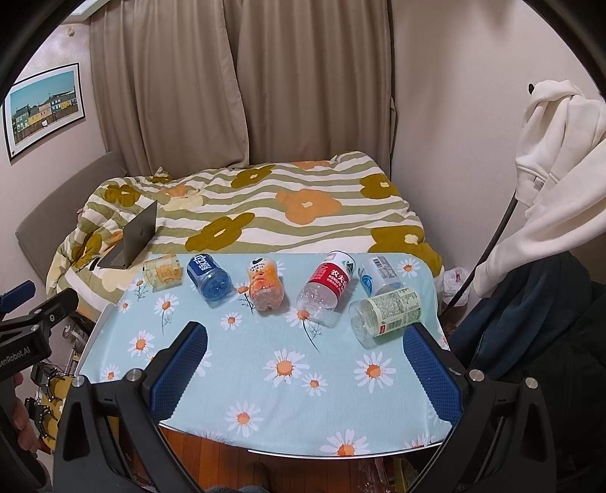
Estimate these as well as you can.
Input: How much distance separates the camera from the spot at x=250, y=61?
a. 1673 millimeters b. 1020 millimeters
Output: b
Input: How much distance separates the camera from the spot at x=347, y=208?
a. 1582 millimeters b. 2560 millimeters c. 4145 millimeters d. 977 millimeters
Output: d
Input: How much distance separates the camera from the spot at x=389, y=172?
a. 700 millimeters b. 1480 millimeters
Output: b
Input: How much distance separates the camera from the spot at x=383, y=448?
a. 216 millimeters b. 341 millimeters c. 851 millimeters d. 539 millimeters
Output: a
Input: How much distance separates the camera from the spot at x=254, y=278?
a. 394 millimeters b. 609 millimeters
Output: a
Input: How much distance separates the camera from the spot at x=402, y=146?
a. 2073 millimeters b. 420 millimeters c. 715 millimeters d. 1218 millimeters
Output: d
